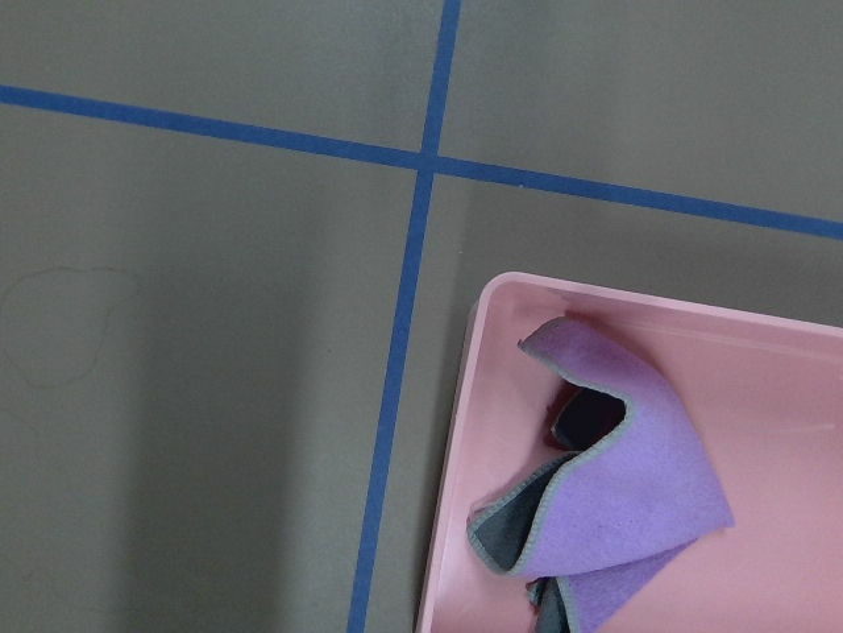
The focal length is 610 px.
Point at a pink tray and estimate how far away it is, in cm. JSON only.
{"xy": [756, 379], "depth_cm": 36.9}
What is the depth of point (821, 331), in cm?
27.0
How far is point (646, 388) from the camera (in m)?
0.303
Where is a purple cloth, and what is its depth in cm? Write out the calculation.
Pixel: (625, 504)
Opposite edges: (477, 549), (676, 395)
Size in the image = sqrt((676 - 477)**2 + (549 - 395)**2) = 252 px
True size ~ 14.1 cm
Distance = focal length * true size / size in the image = 610 * 14.1 / 252 = 34.1 cm
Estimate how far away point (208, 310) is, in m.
0.355
